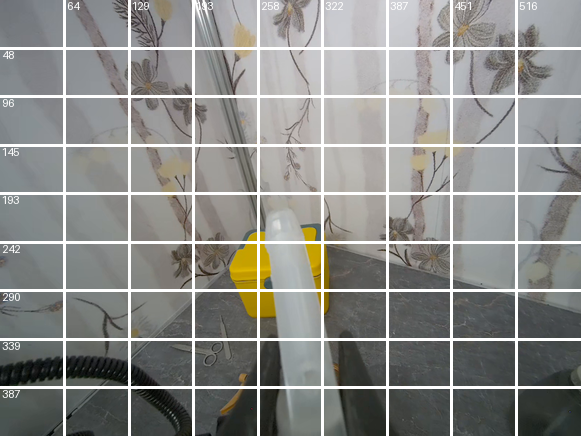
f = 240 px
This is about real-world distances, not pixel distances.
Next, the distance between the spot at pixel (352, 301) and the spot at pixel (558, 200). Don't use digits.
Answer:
Forty-four centimetres
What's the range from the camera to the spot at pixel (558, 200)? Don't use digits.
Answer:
Forty-three centimetres
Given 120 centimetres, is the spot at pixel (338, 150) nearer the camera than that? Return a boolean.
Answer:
True
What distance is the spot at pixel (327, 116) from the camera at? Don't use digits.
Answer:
Sixty-one centimetres
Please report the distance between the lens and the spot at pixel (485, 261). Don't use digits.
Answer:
Fifty-five centimetres
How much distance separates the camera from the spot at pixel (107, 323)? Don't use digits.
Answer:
Sixty-two centimetres
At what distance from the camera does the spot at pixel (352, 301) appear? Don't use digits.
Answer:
Fifty-eight centimetres
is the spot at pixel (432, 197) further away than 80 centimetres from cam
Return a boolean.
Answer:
False
